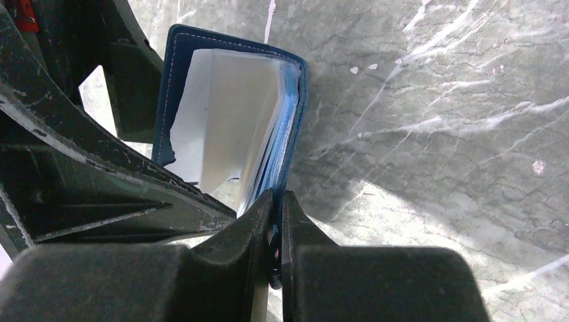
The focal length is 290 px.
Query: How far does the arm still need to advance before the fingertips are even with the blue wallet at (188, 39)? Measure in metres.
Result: roughly 0.065 m
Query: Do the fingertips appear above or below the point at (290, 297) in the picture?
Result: above
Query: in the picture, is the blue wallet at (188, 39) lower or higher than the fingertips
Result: higher
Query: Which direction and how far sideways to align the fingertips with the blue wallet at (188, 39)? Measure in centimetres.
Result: left 4.8 cm
